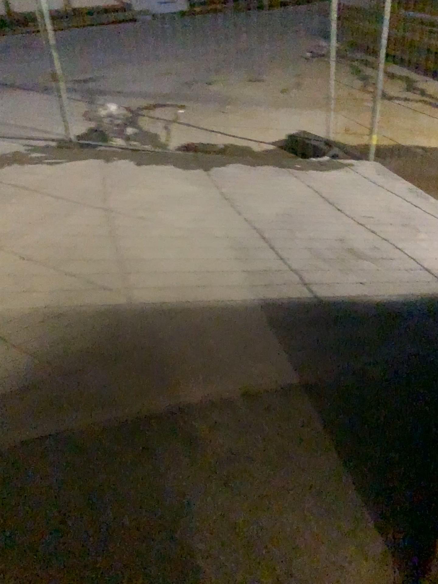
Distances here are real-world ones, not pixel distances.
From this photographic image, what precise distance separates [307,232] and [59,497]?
2163mm

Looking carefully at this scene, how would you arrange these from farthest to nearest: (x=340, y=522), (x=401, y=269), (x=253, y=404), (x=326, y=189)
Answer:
(x=326, y=189) > (x=401, y=269) > (x=253, y=404) > (x=340, y=522)

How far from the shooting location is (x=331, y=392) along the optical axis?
186 centimetres

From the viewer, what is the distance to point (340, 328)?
7.21 feet

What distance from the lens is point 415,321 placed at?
2.17 metres

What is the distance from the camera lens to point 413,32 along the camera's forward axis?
3.39 metres

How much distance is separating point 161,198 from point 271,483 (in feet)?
9.41

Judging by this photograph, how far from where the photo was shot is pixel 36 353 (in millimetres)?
2270

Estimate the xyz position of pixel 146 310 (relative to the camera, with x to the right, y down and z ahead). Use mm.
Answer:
(-373, 127, 2506)

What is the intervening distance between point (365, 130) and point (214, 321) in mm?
2543

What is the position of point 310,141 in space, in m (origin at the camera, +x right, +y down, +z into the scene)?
(0.83, -1.30, 4.35)

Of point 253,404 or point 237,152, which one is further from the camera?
point 237,152

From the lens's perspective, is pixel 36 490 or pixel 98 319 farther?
pixel 98 319

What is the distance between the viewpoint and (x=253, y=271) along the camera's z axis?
275 cm

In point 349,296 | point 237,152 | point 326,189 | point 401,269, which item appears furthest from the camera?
point 237,152

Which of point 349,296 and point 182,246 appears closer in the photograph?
point 349,296

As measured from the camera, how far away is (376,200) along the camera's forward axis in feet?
11.4

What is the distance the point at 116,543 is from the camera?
1.41m

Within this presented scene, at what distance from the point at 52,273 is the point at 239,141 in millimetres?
2493

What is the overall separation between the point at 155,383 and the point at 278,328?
2.07ft

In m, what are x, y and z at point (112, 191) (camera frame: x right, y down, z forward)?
(-0.94, -0.83, 4.27)

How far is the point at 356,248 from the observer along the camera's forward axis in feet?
9.39

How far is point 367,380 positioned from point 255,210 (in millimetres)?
1931
